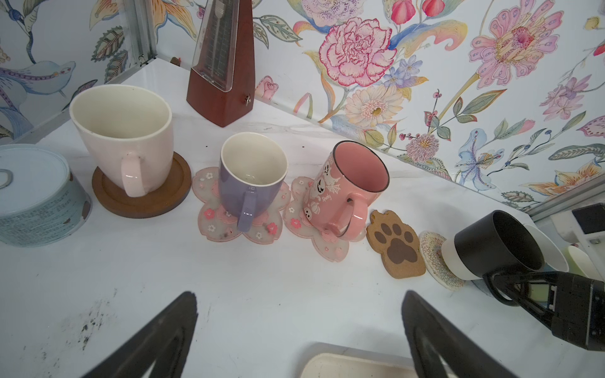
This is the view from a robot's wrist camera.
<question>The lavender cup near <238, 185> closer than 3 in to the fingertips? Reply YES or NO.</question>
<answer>NO</answer>
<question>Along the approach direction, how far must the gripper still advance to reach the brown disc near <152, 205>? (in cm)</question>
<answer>around 17.0 cm</answer>
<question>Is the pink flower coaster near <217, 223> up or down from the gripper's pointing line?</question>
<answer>down</answer>
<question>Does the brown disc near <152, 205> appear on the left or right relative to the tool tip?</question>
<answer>left</answer>
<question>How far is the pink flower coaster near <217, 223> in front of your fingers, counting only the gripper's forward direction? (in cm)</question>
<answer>around 18.0 cm</answer>
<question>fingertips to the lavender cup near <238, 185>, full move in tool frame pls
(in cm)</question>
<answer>left 6.8 cm, down 2.5 cm and forward 15.9 cm</answer>
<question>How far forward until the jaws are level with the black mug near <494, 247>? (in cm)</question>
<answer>around 17.3 cm</answer>
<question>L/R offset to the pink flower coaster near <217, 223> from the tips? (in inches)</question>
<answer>left 4.4 in</answer>
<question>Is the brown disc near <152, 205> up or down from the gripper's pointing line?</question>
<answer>down</answer>
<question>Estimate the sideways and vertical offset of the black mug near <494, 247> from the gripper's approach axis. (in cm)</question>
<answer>right 28.8 cm and down 12.9 cm</answer>
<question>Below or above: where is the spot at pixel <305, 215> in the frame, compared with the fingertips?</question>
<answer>above</answer>
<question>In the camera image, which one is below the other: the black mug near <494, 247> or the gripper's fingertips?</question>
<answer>the gripper's fingertips</answer>
